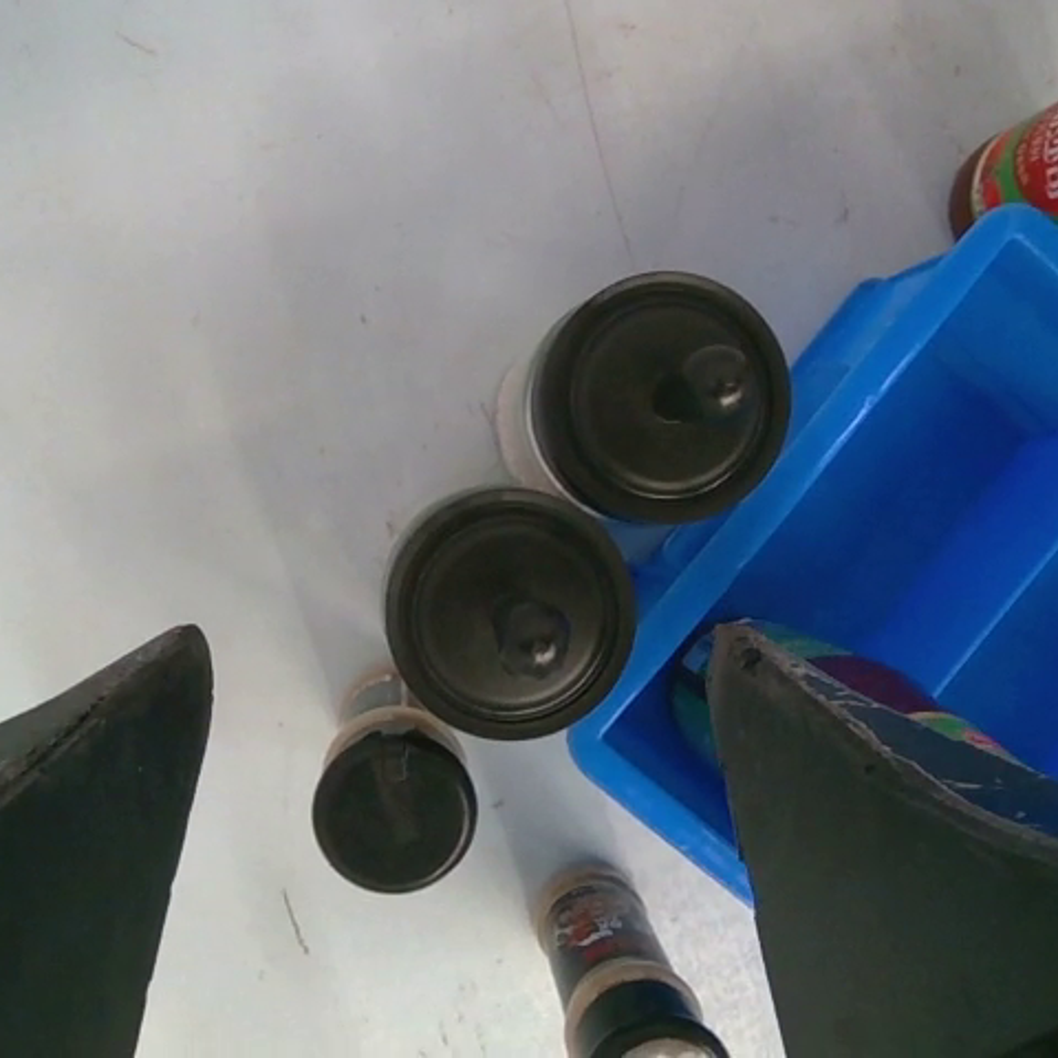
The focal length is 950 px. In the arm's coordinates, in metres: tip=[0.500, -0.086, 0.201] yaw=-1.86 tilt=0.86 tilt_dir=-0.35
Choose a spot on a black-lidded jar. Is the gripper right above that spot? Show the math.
Black-lidded jar: pixel (536, 578)
Spot straight below the gripper: (438, 599)
Gap right in the picture ≈ 0.023 m
Gap up in the picture ≈ 0.005 m
Picture right, in the arm's axes = (cos(yaw), sin(yaw)) = (cos(-1.86), sin(-1.86)) = (-0.285, -0.958)
Picture up, in the arm's axes = (-sin(yaw), cos(yaw)) = (0.958, -0.285)
Move = gap right × picture right + gap up × picture up = 0.023 × (-0.285, -0.958) + 0.005 × (0.958, -0.285) = (-0.002, -0.023) m
Target = tip + move = (0.500, -0.086) + (-0.002, -0.023) = (0.498, -0.109) m
Distance to move = √((-0.002)² + (-0.023)²) = 0.023 m
Lined up (within 0.02 m)? 0.023 ≥ 0.02, so no
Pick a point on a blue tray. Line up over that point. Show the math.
Blue tray: pixel (1037, 523)
Spot straight below the gripper: (438, 599)
Gap right in the picture ≈ 0.195 m
Gap up in the picture ≈ 0.016 m
Picture right, in the arm's axes = (cos(yaw), sin(yaw)) = (cos(-1.86), sin(-1.86)) = (-0.285, -0.958)
Picture up, in the arm's axes = (-sin(yaw), cos(yaw)) = (0.958, -0.285)
Move = gap right × picture right + gap up × picture up = 0.195 × (-0.285, -0.958) + 0.016 × (0.958, -0.285) = (-0.040, -0.191) m
Target = tip + move = (0.500, -0.086) + (-0.040, -0.191) = (0.460, -0.277) m
Distance to move = √((-0.040)² + (-0.191)²) = 0.195 m
Lined up already (within 0.02 m)? 0.195 ≥ 0.02, so no
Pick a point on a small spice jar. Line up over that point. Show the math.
Small spice jar: pixel (635, 1015)
Spot straight below the gripper: (438, 599)
Gap right in the picture ≈ 0.053 m
Gap up in the picture ≈ -0.114 m
Picture right, in the arm's axes = (cos(yaw), sin(yaw)) = (cos(-1.86), sin(-1.86)) = (-0.285, -0.958)
Picture up, in the arm's axes = (-sin(yaw), cos(yaw)) = (0.958, -0.285)
Move = gap right × picture right + gap up × picture up = 0.053 × (-0.285, -0.958) + (-0.114) × (0.958, -0.285) = (-0.124, -0.018) m
Target = tip + move = (0.500, -0.086) + (-0.124, -0.018) = (0.376, -0.104) m
Distance to move = √((-0.124)² + (-0.018)²) = 0.125 m
Lined up already (within 0.02 m)? 0.125 ≥ 0.02, so no
